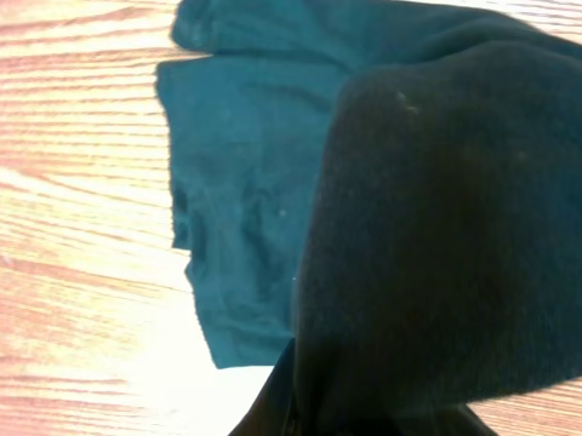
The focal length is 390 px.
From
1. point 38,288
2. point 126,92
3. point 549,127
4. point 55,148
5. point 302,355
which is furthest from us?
point 38,288

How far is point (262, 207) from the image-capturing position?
0.266m

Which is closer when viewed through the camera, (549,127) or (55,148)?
(549,127)

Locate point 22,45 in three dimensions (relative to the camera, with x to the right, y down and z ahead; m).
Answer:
(-0.187, -0.121, 0.285)

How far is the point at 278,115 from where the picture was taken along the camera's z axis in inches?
9.94

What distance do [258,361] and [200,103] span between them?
7.44 inches

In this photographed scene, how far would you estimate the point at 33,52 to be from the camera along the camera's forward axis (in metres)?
0.285

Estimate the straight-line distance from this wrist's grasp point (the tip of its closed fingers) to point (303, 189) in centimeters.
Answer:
16.9

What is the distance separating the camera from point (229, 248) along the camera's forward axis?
0.902 feet

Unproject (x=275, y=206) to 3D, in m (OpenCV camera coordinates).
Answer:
(-0.010, -0.008, 0.264)

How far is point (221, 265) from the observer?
0.918 feet

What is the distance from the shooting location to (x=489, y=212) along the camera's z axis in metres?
0.185

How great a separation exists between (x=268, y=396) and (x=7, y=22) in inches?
13.16

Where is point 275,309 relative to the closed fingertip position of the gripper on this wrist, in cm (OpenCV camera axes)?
(-1.7, 2.9, 18.0)

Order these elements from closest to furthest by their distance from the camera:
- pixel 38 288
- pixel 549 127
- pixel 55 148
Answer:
1. pixel 549 127
2. pixel 55 148
3. pixel 38 288

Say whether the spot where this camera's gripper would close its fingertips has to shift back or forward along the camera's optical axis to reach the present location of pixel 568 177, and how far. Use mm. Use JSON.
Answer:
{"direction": "forward", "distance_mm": 87}

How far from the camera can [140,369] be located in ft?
1.076

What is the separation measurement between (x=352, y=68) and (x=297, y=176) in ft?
0.243

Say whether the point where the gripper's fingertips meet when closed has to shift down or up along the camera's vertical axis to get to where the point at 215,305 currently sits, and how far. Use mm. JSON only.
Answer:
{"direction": "down", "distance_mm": 29}

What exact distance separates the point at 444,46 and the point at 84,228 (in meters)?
0.281

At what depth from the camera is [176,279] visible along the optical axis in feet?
0.985

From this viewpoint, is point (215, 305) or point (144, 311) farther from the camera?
point (144, 311)

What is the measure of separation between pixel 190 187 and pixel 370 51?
14.7 cm

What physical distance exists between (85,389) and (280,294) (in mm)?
206

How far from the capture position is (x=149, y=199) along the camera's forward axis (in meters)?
0.290

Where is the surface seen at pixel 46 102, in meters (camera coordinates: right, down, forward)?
(-0.174, -0.083, 0.291)
